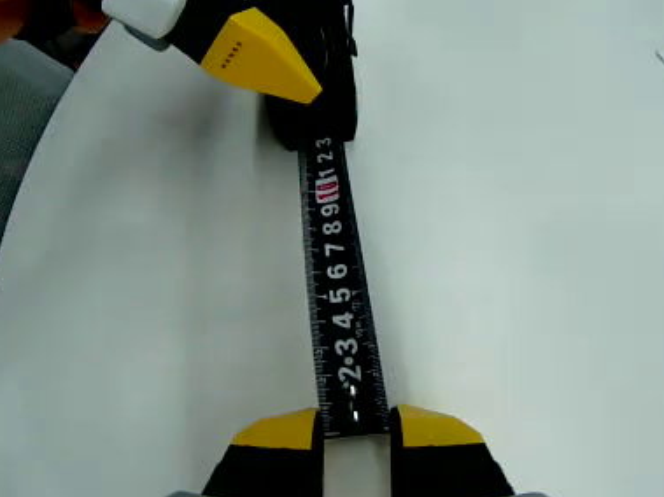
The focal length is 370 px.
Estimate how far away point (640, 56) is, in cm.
19.9
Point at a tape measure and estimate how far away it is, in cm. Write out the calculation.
Location: (344, 336)
Opposite edges: (309, 292), (364, 283)
Size in pixels = sqrt((364 - 309)**2 + (292 - 283)**2) = 56 px
Real size ~ 2.0 cm
Distance = focal length * real size / size in pixels = 370 * 2.0 / 56 = 13.2 cm
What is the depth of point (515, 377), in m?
0.12
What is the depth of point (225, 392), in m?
0.14
